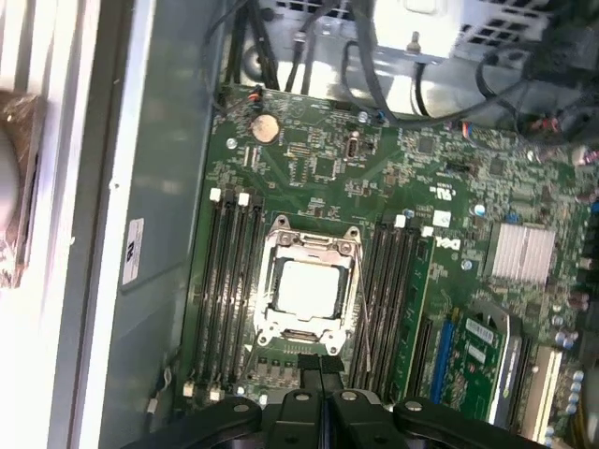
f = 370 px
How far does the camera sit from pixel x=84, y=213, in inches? That's 5.3 inches.
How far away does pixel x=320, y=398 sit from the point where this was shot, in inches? Maybe 4.7 inches.
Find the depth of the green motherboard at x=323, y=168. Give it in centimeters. Maybe 28.5 centimeters.
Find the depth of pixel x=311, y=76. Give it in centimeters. Its depth is about 29.4 centimeters.
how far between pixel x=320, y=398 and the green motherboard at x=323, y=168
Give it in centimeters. Around 19.5 centimeters, point to point.
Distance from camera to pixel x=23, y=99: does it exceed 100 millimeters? yep
